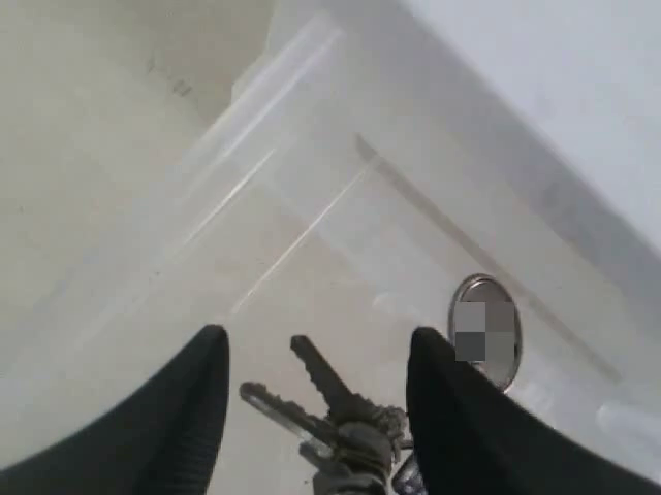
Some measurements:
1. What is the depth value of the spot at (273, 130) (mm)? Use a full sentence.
The spot at (273, 130) has a depth from the camera of 324 millimetres.
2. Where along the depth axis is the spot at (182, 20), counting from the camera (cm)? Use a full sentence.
From the viewpoint of this photo, the spot at (182, 20) is 32 centimetres away.
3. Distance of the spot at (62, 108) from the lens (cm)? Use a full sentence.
The spot at (62, 108) is at a depth of 30 centimetres.
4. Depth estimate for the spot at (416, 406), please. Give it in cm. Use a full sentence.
The spot at (416, 406) sits 11 centimetres from the camera.
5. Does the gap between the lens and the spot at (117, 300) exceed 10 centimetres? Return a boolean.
true
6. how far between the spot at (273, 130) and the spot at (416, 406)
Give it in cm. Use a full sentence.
The distance from the spot at (273, 130) to the spot at (416, 406) is 24 centimetres.
